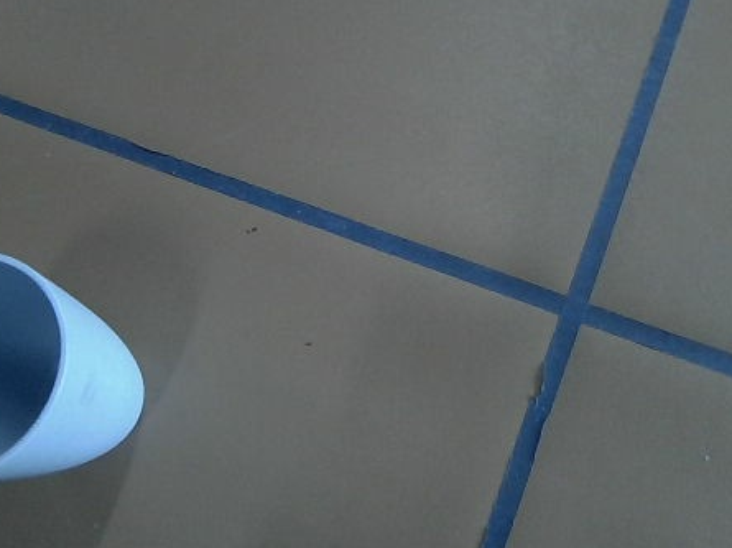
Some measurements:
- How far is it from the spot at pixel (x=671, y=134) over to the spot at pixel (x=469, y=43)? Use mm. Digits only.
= 112
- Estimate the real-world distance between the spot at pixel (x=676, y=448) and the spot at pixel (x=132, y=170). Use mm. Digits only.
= 293
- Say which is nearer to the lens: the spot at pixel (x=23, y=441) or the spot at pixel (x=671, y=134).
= spot at pixel (x=23, y=441)
